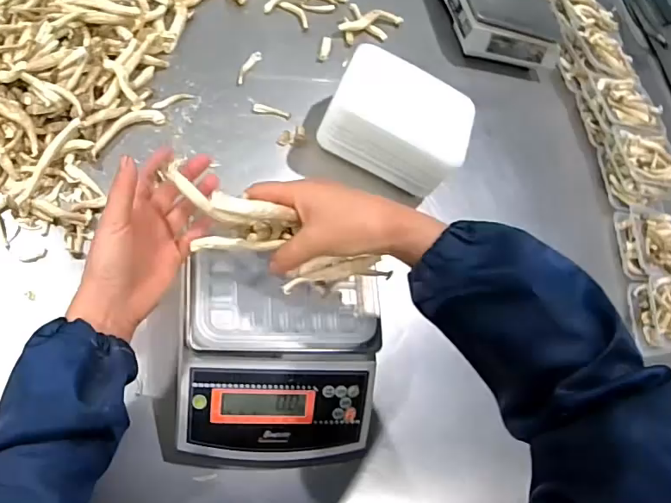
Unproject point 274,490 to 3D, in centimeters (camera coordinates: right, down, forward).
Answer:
(-5.7, 24.4, 50.3)

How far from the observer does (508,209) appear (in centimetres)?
75.1

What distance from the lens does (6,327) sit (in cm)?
47.2

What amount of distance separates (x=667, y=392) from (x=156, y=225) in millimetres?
400

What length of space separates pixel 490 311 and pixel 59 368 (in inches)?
11.63

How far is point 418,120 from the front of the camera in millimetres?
610

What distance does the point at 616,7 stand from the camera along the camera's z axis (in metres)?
1.263

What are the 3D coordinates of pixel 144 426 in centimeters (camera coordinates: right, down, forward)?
(-19.1, 17.9, 49.5)

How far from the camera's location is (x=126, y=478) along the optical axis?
0.479 metres

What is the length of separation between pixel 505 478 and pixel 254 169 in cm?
48.2

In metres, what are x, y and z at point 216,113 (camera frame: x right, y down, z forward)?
(-0.144, -0.176, 0.645)

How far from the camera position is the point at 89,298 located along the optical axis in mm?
348

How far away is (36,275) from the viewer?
1.645ft

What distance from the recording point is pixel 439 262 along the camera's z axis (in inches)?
14.70

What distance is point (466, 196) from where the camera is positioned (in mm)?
736

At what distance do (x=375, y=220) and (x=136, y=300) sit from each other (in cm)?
18.6
